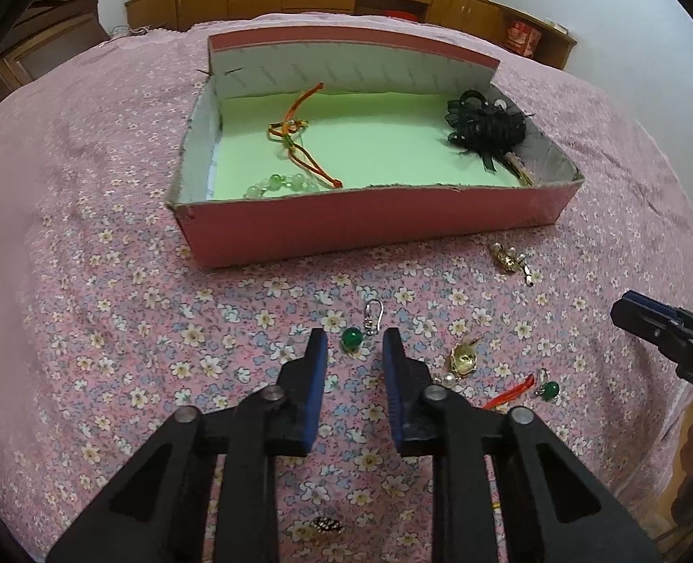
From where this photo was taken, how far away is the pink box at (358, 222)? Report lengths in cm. 15.0 centimeters
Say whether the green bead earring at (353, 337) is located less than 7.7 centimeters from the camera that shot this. No
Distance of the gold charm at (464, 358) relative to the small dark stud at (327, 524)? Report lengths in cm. 11.1 centimeters
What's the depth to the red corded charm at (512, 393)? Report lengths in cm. 13.7 centimeters
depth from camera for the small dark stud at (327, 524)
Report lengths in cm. 10.0 centimeters
